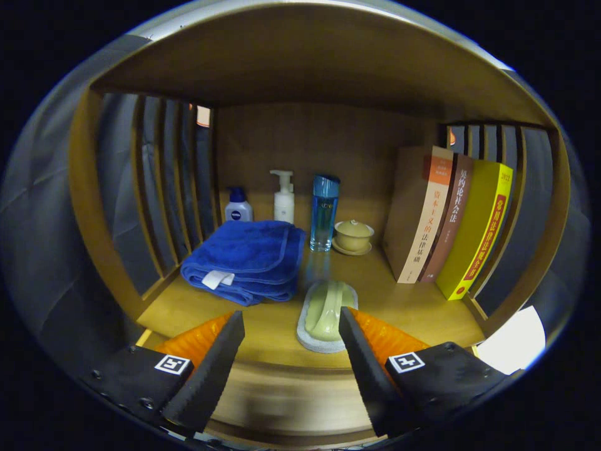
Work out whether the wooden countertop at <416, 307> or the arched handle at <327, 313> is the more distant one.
the wooden countertop
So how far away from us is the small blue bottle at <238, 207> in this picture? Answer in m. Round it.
0.44 metres
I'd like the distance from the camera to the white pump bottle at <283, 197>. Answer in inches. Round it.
17 inches
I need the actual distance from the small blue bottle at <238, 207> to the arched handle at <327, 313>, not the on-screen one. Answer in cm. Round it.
33 centimetres
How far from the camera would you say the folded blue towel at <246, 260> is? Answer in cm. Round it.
29 centimetres
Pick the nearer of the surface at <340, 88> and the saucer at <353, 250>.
the surface at <340, 88>
